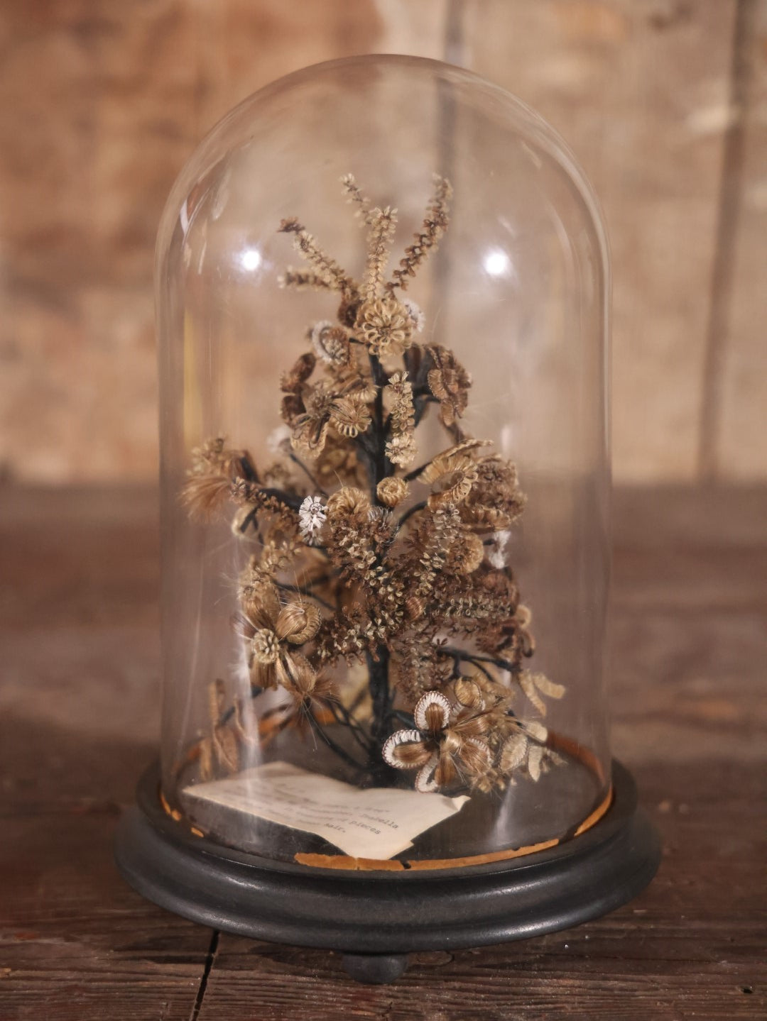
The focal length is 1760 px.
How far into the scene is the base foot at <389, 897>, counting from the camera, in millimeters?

Approx. 585 millimeters.

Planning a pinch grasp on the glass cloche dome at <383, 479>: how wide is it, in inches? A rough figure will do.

Approx. 7 inches.

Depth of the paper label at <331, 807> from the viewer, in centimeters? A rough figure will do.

Approx. 63 centimeters.

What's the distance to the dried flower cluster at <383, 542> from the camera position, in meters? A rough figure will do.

Approx. 0.62 meters.

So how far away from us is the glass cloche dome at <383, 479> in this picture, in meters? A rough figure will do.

Approx. 0.63 meters.

